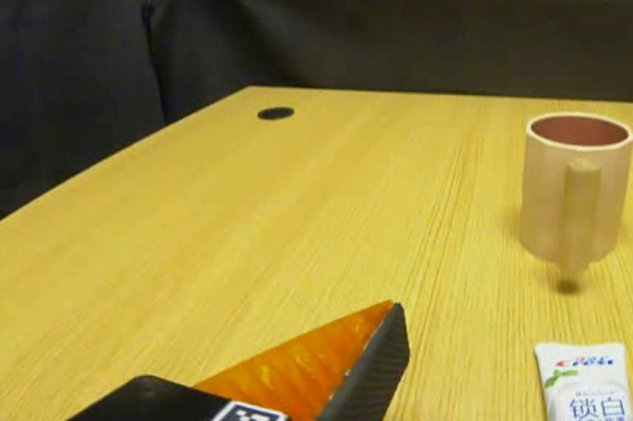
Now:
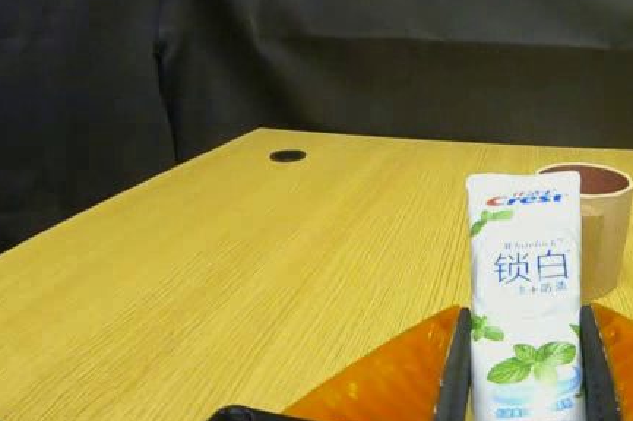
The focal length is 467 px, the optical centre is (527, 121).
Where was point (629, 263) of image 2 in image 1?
[628, 222]
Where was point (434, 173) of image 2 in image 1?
[425, 127]
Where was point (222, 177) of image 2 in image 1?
[208, 138]
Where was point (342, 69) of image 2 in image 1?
[331, 24]
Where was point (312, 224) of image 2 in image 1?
[295, 183]
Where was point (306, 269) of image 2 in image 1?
[287, 231]
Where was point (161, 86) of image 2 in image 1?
[148, 51]
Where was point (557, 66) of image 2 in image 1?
[554, 18]
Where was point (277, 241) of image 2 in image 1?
[258, 203]
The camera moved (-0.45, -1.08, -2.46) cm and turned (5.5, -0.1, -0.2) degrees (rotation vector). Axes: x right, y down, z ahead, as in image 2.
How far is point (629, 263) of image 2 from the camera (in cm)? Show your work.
In image 1: (628, 222)
Lens distortion: too large to triangulate
Depth by eye ≈ 37.0 cm
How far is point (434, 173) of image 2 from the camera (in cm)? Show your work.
In image 1: (425, 127)
Lens distortion: too large to triangulate
Depth by eye ≈ 56.3 cm
